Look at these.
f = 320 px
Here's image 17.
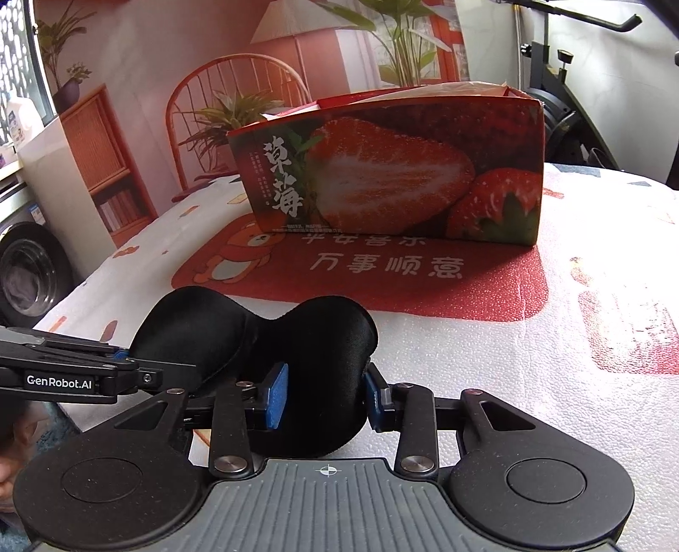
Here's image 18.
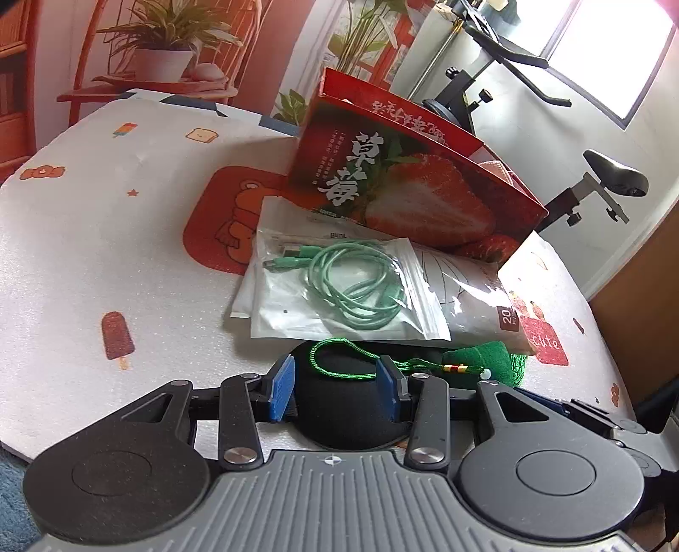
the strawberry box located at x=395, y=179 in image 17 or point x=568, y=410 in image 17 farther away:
the strawberry box located at x=395, y=179 in image 17
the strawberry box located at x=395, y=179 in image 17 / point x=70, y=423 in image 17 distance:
374 mm
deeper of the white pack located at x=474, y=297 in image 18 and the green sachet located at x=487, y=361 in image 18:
the white pack
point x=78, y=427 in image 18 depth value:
127 mm
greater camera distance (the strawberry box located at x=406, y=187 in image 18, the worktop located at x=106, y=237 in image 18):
the strawberry box
